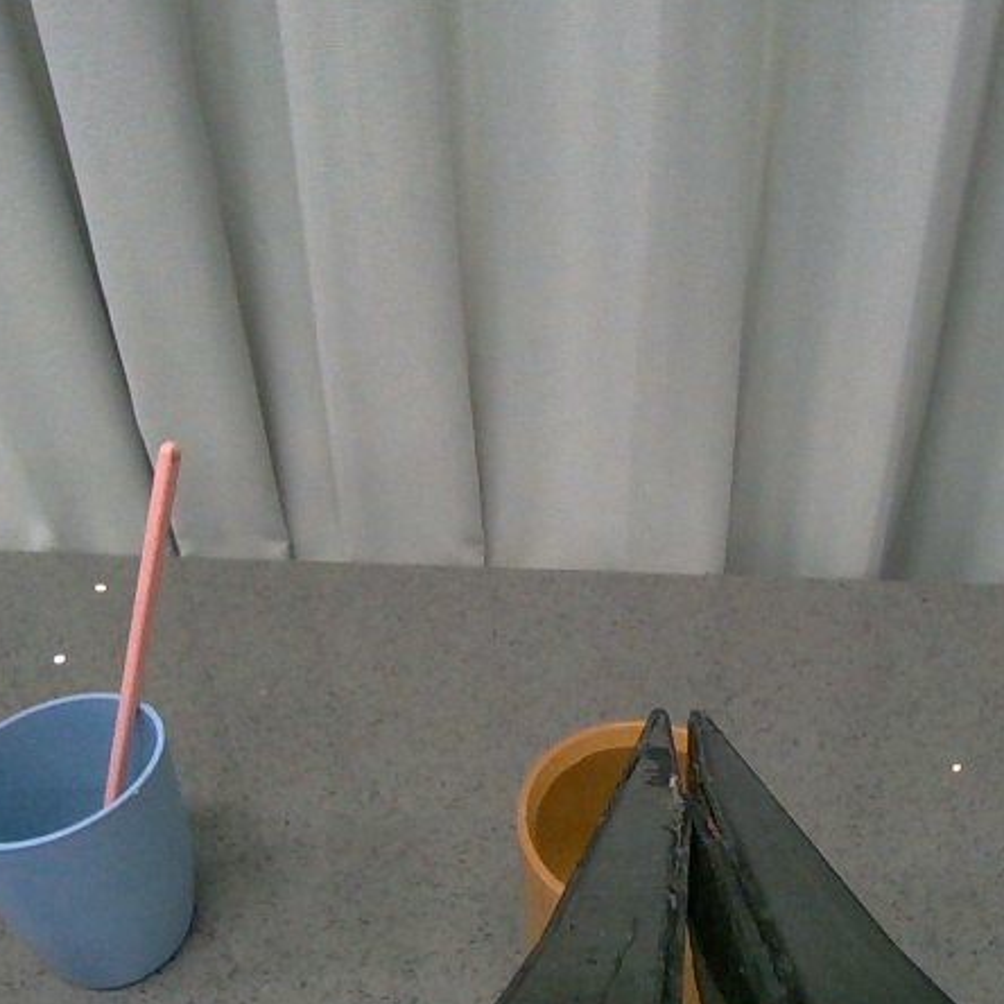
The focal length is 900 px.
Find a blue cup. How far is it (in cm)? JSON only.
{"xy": [89, 880], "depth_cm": 32.9}
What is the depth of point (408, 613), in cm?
59.1
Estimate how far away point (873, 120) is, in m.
0.502
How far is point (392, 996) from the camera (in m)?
0.367
